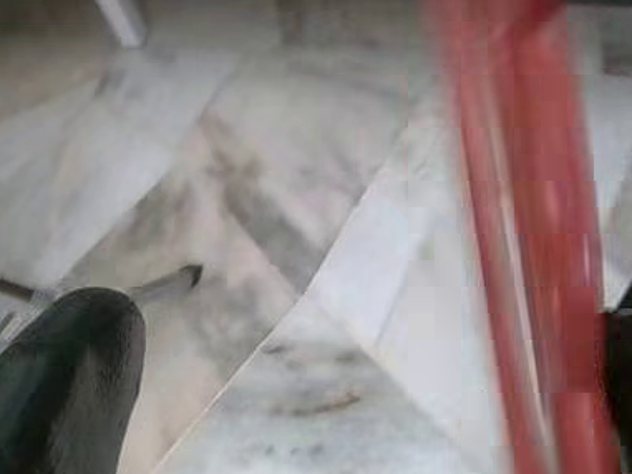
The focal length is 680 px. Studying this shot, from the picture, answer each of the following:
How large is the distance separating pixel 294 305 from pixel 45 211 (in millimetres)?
431

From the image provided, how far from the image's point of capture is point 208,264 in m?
0.951

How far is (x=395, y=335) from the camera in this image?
860 millimetres

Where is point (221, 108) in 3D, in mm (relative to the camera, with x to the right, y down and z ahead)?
(-151, -204, 1084)

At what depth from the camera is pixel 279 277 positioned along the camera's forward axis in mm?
924

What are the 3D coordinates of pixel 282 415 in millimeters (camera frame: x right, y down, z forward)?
(-42, 221, 832)

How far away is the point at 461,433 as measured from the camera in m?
0.791

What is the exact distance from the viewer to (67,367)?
0.072 m

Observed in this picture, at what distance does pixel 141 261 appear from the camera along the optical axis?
0.969 metres

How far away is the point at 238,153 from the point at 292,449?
0.456 meters

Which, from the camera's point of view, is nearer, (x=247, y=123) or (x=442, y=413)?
(x=442, y=413)

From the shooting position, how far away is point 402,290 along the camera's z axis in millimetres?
888

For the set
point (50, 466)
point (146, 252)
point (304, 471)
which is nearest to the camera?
point (50, 466)

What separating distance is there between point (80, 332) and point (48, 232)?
1.007 meters

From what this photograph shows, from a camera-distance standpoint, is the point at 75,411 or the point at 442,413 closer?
the point at 75,411

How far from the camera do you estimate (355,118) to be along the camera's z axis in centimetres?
103.3

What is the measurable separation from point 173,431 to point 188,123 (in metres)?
0.488

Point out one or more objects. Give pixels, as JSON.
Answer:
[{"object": "red hanger", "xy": [533, 358]}]
